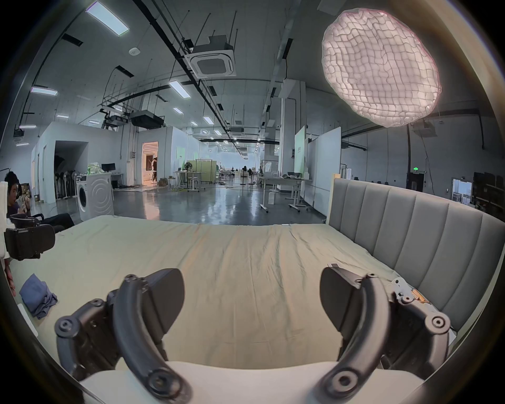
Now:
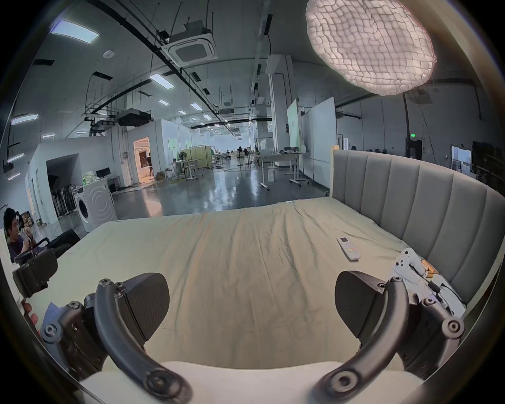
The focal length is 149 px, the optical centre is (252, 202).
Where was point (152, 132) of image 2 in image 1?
[162, 137]
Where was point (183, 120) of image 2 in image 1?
[194, 132]
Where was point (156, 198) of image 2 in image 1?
[155, 203]
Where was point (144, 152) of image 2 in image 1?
[151, 156]
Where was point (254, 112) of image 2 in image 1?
[263, 134]
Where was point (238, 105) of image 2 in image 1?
[249, 125]
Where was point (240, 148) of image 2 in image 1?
[245, 168]
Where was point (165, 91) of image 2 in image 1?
[181, 100]
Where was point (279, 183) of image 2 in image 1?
[278, 206]
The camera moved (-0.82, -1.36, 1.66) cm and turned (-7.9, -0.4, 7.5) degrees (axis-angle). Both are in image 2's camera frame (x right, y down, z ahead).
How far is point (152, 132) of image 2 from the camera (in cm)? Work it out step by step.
Match in image 1: (162, 137)
Lens distortion: too large to triangulate
Depth by eye: about 547.9 cm
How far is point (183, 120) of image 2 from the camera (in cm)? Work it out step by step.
Match in image 1: (194, 132)
Lens distortion: too large to triangulate
Depth by eye: about 655.6 cm
